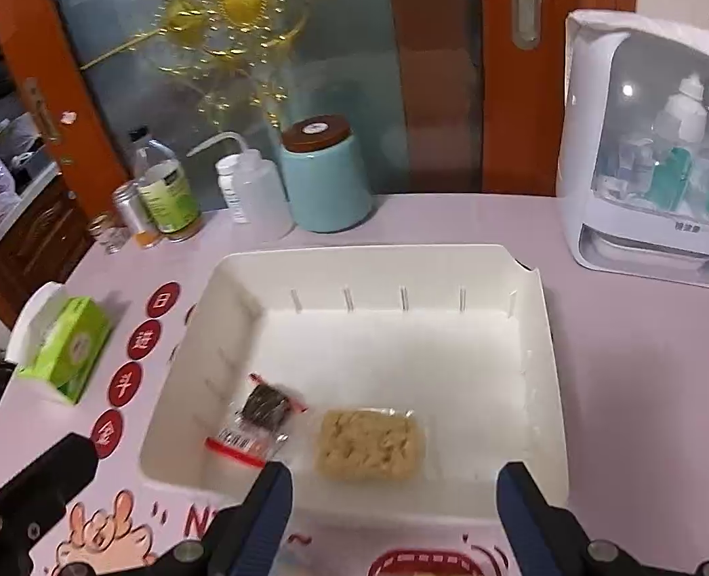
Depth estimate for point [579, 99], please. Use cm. It's about 34.6 centimetres away.
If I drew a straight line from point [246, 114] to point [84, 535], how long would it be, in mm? Looks like 595 millimetres.
